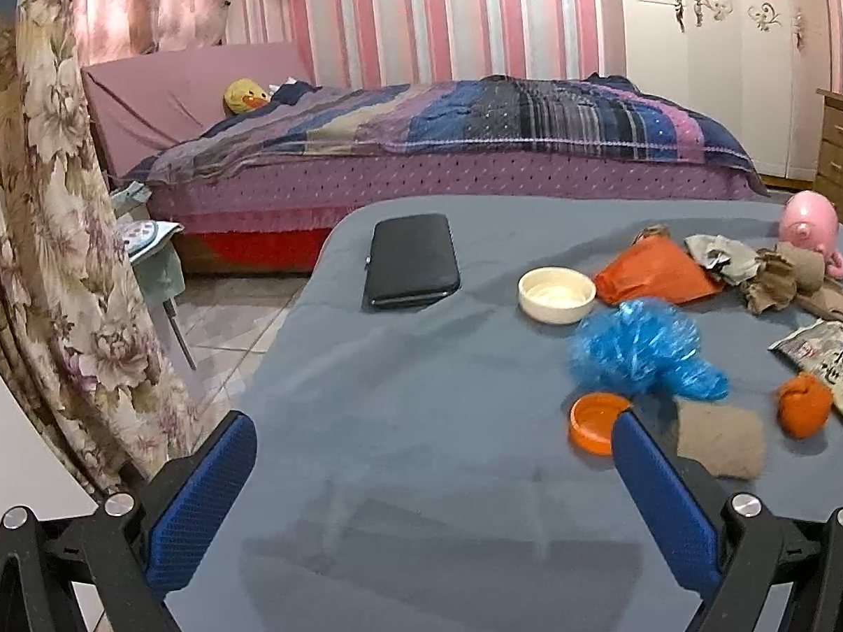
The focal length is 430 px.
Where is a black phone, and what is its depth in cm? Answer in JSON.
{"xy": [410, 261], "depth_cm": 39.2}
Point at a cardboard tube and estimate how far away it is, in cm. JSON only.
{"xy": [718, 440], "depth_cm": 17.6}
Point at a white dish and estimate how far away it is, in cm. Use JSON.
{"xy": [556, 294], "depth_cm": 33.3}
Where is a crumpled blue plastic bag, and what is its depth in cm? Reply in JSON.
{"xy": [641, 347], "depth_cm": 22.2}
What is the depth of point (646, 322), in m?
0.228
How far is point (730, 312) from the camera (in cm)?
29.8
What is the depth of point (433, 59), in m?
2.738
